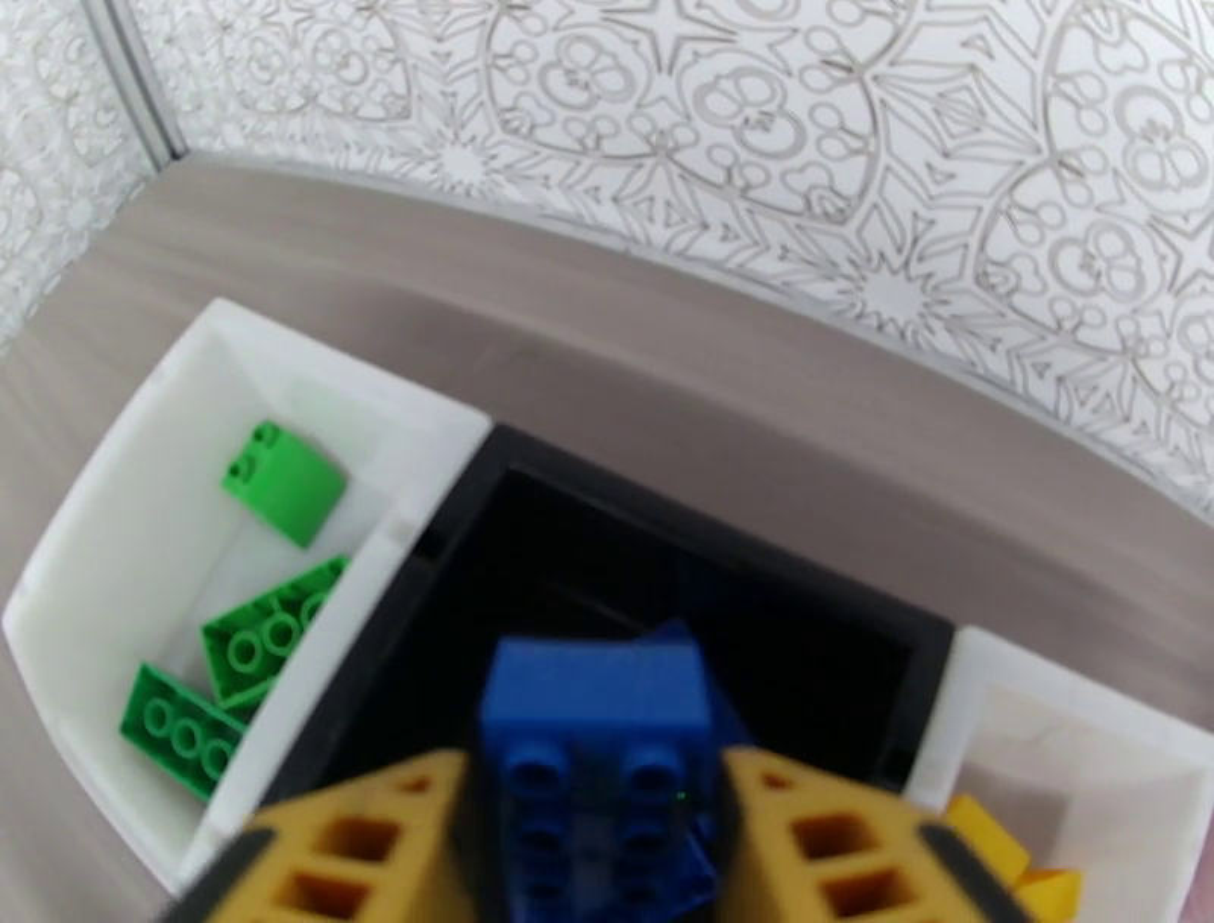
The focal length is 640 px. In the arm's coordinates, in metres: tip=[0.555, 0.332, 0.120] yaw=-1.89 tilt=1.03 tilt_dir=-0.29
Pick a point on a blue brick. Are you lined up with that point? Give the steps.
Blue brick: pixel (597, 714)
Where the gripper would land, going straight down: (615, 782)
Error right in the image ~ -0.002 m
Error up in the image ~ 0.010 m
Image right, in the arm's axes = (cos(yaw), sin(yaw)) = (cos(-1.89), sin(-1.89)) = (-0.314, -0.949)
Image up, in the arm's axes = (-sin(yaw), cos(yaw)) = (0.949, -0.314)
Move = error right * image right + error up * image up = -0.002 * (-0.314, -0.949) + 0.010 * (0.949, -0.314) = (0.010, -0.001) m
Goal = tip + move = (0.555, 0.332) + (0.010, -0.001) = (0.565, 0.331) m
Length of the move = sqrt(0.010**2 + (-0.001)**2) = 0.010 m
Lined up (within 0.02 m)? 0.010 < 0.02, so yes
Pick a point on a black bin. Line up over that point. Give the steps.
Black bin: pixel (501, 592)
Where the gripper would land, going straight down: (615, 782)
Error right in the image ~ -0.032 m
Error up in the image ~ 0.056 m
Image right, in the arm's axes = (cos(yaw), sin(yaw)) = (cos(-1.89), sin(-1.89)) = (-0.314, -0.949)
Image up, in the arm's axes = (-sin(yaw), cos(yaw)) = (0.949, -0.314)
Move = error right * image right + error up * image up = -0.032 * (-0.314, -0.949) + 0.056 * (0.949, -0.314) = (0.063, 0.013) m
Goal = tip + move = (0.555, 0.332) + (0.063, 0.013) = (0.618, 0.345) m
Length of the move = sqrt(0.063**2 + 0.013**2) = 0.064 m
Lined up before the move (within 0.02 m)? 0.064 >= 0.02, so no
